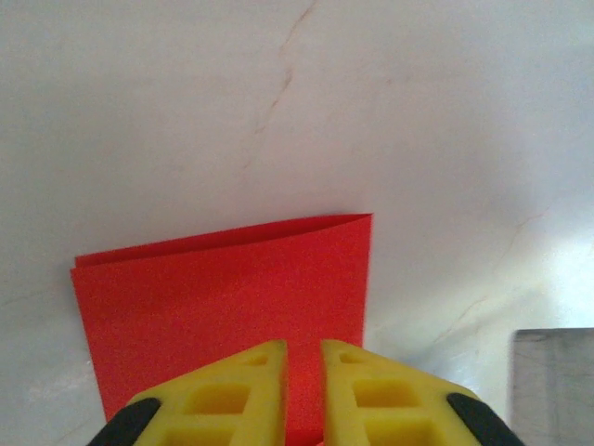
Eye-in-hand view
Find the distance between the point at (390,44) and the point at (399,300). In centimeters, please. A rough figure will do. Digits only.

11

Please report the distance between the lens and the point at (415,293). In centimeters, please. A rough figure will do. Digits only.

17

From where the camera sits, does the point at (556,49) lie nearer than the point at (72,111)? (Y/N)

N

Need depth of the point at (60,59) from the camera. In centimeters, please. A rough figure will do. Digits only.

9

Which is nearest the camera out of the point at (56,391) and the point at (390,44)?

point at (56,391)

